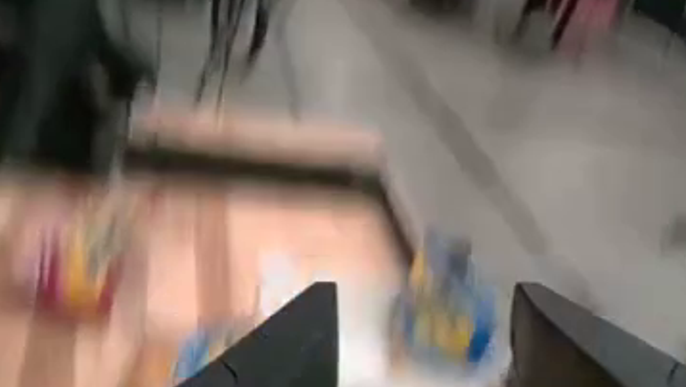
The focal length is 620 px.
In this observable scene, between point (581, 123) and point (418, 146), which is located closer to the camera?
point (418, 146)

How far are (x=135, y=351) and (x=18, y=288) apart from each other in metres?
0.117

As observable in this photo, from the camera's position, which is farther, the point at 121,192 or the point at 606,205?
the point at 606,205

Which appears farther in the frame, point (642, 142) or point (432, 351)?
point (642, 142)

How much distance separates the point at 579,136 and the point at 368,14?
1.714 meters

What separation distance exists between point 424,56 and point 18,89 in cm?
395.8

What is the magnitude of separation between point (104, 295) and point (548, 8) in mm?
4642

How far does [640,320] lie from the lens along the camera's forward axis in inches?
90.88

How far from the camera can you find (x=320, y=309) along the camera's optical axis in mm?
92

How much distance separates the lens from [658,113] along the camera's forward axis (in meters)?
4.374

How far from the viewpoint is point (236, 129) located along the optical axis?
860 mm

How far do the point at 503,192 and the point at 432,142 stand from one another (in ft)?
1.473

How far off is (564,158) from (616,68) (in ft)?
6.799

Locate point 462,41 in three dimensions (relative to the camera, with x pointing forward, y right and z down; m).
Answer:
(4.536, 0.888, -1.118)

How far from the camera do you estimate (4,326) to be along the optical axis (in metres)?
0.495

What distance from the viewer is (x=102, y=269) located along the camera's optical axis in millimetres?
544

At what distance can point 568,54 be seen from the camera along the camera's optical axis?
4.875 m

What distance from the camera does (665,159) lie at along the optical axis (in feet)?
12.341

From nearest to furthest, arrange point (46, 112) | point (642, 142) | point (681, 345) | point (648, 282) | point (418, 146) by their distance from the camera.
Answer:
1. point (46, 112)
2. point (681, 345)
3. point (648, 282)
4. point (418, 146)
5. point (642, 142)

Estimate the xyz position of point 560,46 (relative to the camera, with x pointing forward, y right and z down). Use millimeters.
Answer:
(4756, 1698, -1140)

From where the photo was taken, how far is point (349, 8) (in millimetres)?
4399

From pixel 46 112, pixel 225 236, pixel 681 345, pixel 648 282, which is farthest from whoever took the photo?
pixel 648 282

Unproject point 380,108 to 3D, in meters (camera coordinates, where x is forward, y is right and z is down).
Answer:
(3.209, 0.199, -0.439)
